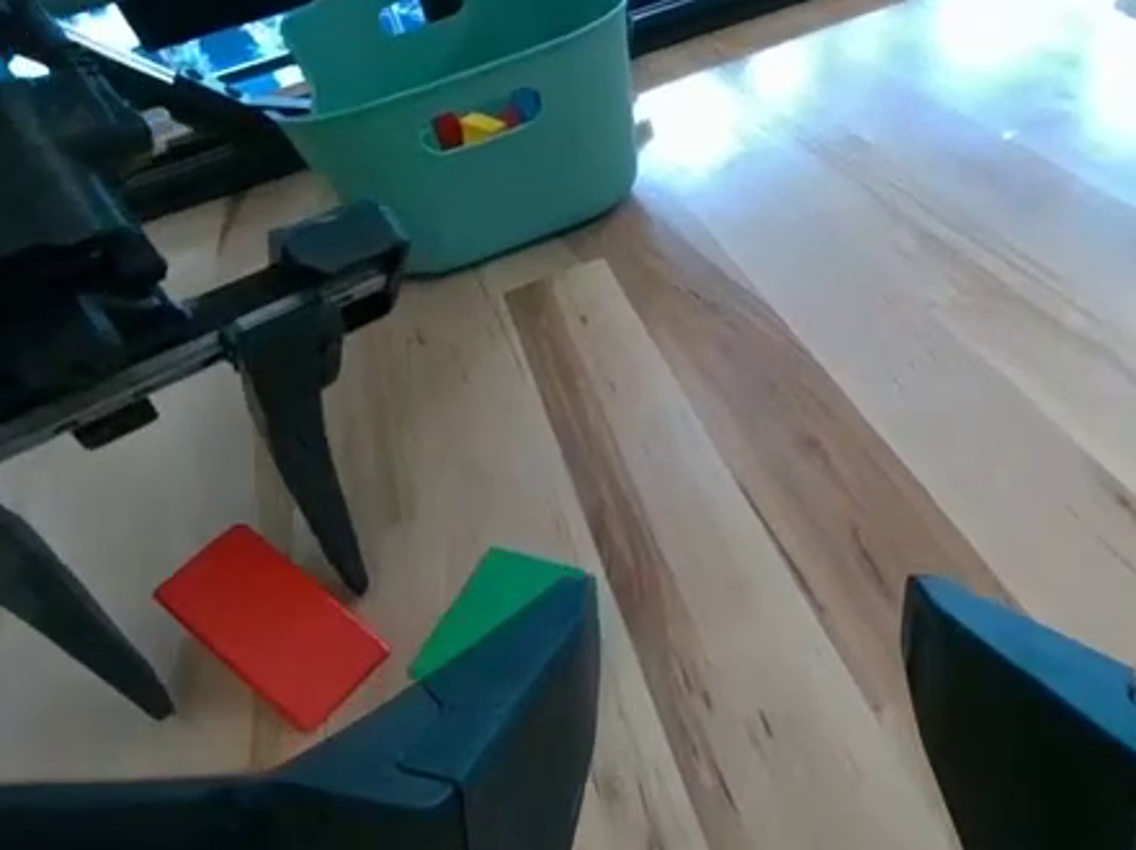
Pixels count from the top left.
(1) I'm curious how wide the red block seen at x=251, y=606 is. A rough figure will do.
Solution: 0.03 meters
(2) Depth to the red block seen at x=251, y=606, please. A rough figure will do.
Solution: 0.22 meters
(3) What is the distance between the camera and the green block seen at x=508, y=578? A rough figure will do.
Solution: 0.23 meters
